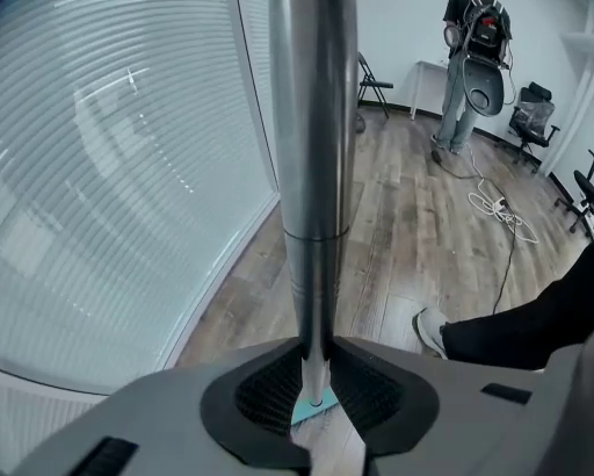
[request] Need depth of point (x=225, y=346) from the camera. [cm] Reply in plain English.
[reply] Maybe 48.7 cm.
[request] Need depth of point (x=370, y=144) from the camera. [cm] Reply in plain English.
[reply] Maybe 121.9 cm.
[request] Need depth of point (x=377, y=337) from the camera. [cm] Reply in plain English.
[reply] Maybe 44.0 cm.
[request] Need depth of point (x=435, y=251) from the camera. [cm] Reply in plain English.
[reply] Maybe 58.1 cm.
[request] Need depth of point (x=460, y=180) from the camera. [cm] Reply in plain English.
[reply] Maybe 85.4 cm.
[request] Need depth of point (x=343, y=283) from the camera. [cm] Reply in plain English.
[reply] Maybe 57.0 cm.
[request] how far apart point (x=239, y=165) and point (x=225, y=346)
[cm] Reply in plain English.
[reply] About 64.7 cm.
